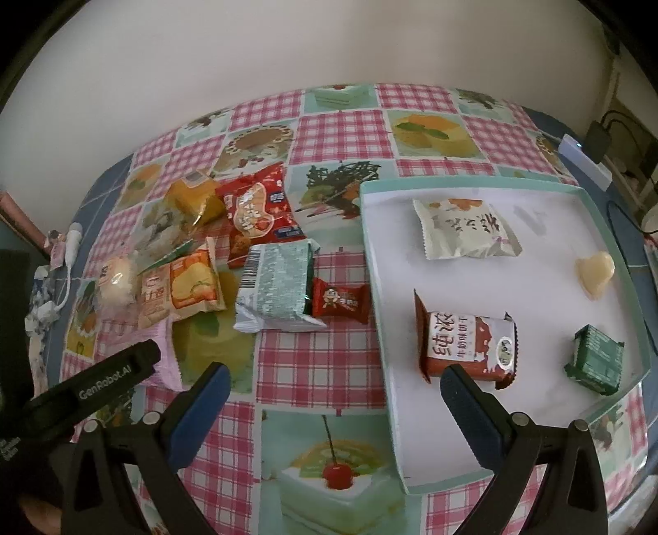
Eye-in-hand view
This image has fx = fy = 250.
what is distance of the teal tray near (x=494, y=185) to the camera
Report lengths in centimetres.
19.5 cm.
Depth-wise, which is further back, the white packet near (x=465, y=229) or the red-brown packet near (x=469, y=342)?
The white packet is more distant.
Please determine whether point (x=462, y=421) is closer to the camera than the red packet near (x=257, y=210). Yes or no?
yes
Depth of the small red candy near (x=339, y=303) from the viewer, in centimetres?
About 17.4 cm from the camera.
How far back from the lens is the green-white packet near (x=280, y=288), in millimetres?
That's 170 mm.
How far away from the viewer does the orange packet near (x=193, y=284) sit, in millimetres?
Estimated at 180 mm.
